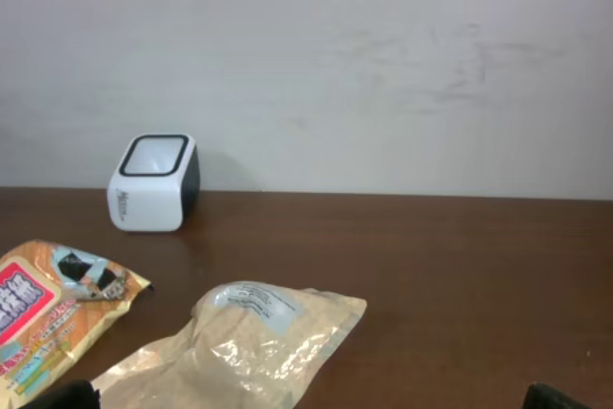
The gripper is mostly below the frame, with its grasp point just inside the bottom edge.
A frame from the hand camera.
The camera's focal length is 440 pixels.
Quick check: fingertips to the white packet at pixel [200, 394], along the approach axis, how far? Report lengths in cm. Approx. 13.2 cm.
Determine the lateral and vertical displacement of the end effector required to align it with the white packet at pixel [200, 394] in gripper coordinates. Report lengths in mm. Move 65 mm to the left and 123 mm down.
